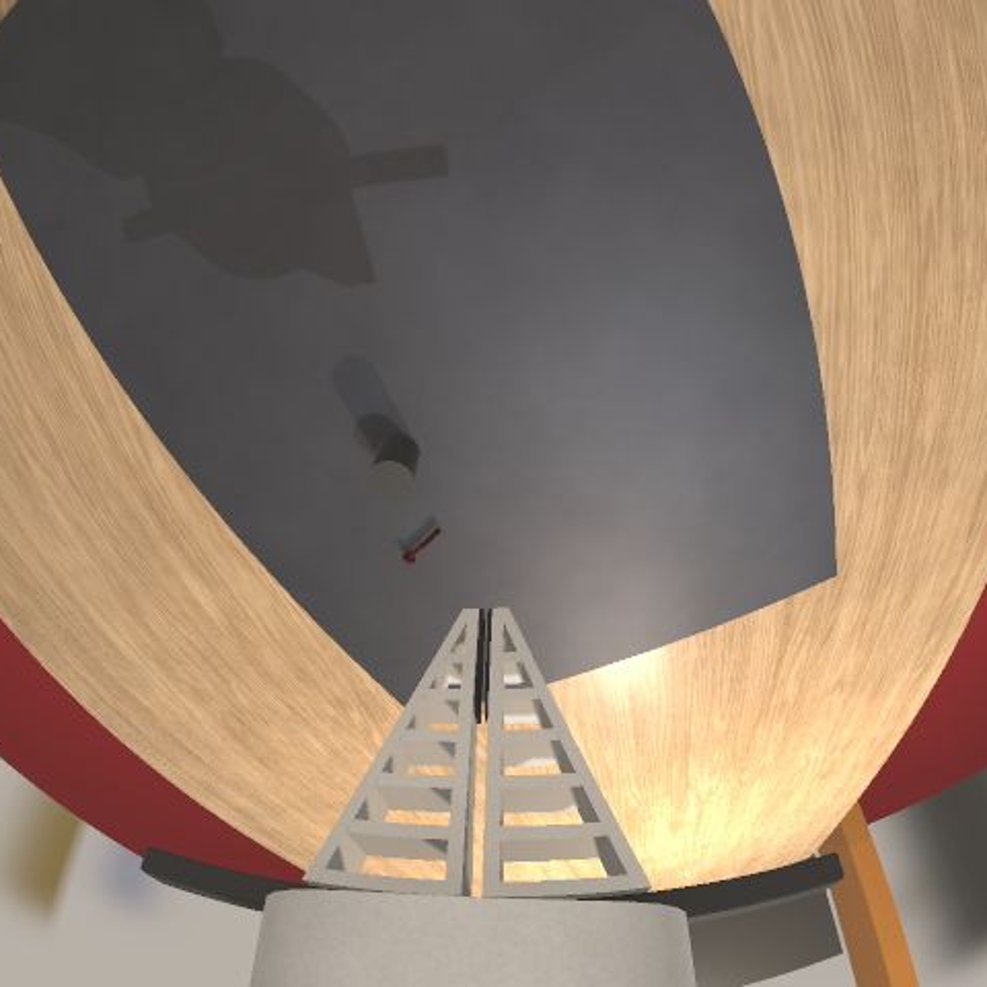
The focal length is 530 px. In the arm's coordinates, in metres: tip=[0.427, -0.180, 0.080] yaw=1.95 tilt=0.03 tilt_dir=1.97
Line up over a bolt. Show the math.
Bolt: at (412, 554)
Going straight down, the gripper lands at: (489, 407)
Gap right in the image ≈ -0.045 m
Gap up in the image ≈ -0.079 m
Image right, in the arm's axes = (cos(yaw), sin(yaw)) = (cos(1.95), sin(1.95)) = (-0.370, 0.929)
Image up, in the arm's axes = (-sin(yaw), cos(yaw)) = (-0.929, -0.370)
Move = gap right × image right + gap up × image up = -0.045 × (-0.370, 0.929) + (-0.079) × (-0.929, -0.370) = (0.090, -0.013) m
Goal = tip + move = (0.427, -0.180) + (0.090, -0.013) = (0.517, -0.193) m
Distance to move = √(0.090² + (-0.013)²) = 0.091 m
Lined up already (within 0.02 m)? 0.091 ≥ 0.02, so no
